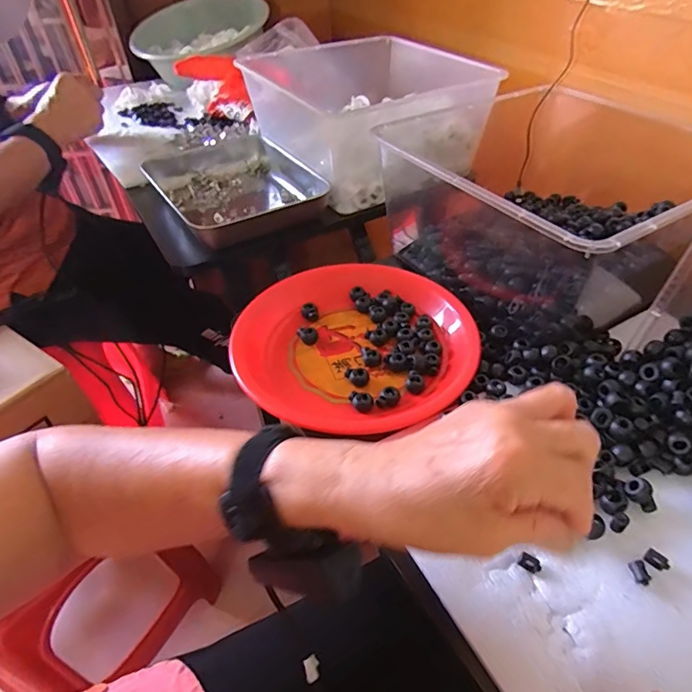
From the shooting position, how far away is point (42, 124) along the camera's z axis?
29.95 inches

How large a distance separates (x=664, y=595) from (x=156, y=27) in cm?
138.4

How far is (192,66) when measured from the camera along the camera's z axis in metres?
0.916

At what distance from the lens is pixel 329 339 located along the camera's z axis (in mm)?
486

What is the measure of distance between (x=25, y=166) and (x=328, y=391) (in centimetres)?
58.0

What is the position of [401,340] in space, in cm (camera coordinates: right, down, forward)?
(5.5, -0.4, 46.5)

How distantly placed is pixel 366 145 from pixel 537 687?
0.633m

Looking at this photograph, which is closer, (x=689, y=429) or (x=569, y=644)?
(x=569, y=644)

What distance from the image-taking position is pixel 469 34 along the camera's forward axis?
3.681ft

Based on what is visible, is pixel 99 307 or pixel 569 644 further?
pixel 99 307

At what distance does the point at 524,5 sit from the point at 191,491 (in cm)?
110.6

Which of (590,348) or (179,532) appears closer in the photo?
(179,532)

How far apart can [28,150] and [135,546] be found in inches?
25.01

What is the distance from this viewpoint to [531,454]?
0.689ft

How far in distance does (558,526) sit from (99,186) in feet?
4.656

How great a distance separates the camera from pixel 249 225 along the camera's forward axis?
601 mm

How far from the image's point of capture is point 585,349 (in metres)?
0.423

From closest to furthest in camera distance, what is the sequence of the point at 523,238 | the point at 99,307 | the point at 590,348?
1. the point at 590,348
2. the point at 523,238
3. the point at 99,307

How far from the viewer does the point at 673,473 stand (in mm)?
344

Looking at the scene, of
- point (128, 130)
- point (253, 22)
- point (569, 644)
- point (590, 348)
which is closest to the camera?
point (569, 644)

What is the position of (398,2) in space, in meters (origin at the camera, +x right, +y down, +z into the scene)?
(0.132, -0.834, 1.201)

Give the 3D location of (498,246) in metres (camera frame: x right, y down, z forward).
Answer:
(0.172, -0.110, 0.534)

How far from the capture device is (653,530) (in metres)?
0.315
